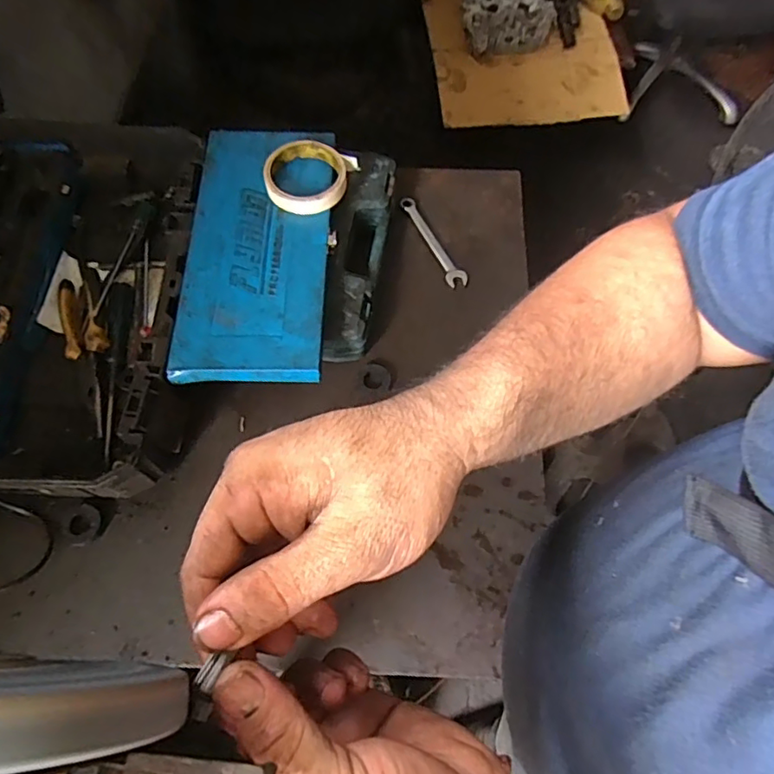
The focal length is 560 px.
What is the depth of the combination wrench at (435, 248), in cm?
70.2
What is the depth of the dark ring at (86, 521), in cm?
55.3
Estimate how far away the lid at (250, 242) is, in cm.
60.0
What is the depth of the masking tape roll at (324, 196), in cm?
62.0
